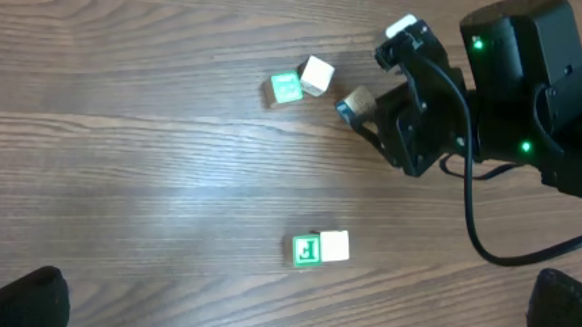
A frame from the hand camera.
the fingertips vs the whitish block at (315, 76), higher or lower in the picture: Lower
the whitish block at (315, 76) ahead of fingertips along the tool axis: 38 cm
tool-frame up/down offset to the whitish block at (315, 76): Down: 8 cm
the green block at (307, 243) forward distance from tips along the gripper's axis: 28 cm
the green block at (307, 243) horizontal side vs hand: Right
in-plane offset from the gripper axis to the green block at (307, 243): Right: 2 cm, then down: 22 cm
